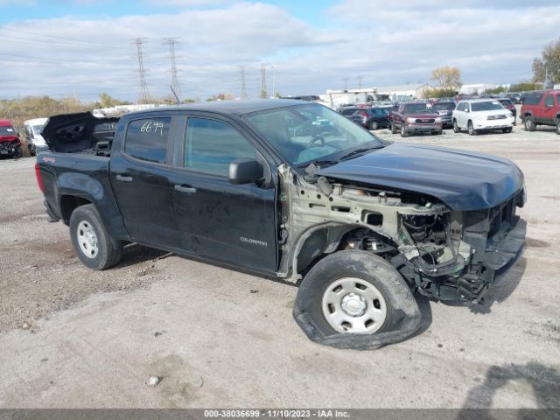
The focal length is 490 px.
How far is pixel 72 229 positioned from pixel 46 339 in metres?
2.00

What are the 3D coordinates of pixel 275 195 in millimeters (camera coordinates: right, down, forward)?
(-39, -118, 4008)

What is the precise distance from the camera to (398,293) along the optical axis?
360 cm

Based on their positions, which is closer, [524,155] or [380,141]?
[380,141]

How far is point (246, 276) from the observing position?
211 inches

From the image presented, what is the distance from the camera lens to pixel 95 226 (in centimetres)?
566

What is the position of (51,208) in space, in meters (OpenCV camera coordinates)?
(-2.97, -0.02, 6.34)

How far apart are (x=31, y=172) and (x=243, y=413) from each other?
1711cm

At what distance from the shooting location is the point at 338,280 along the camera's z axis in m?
3.80

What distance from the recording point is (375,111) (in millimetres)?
29734

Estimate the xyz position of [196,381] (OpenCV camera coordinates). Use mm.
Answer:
(-598, 1231, 3502)

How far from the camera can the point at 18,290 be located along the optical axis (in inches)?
213

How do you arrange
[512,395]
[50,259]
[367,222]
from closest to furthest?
[512,395], [367,222], [50,259]

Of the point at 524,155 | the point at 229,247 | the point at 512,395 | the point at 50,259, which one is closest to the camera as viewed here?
the point at 512,395

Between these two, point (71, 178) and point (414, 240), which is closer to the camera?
point (414, 240)

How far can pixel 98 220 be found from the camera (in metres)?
5.65

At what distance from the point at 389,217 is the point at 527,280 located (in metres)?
2.18

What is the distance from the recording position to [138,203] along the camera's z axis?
5113mm

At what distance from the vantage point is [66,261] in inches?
252

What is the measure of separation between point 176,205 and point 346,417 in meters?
2.59

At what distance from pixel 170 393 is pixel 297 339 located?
1.10 meters

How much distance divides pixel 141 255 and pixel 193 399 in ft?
11.4

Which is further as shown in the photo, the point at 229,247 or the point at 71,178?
the point at 71,178
